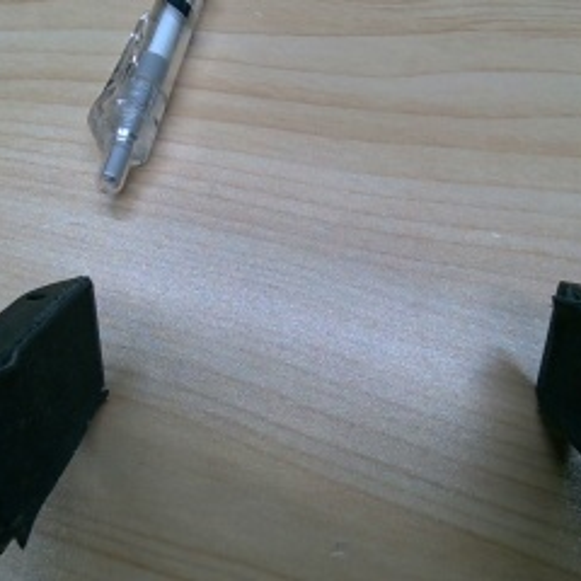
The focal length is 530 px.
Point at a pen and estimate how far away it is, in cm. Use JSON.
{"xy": [124, 119], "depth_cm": 11.9}
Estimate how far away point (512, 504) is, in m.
0.09
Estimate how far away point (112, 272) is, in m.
0.11
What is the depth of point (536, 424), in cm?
9.8
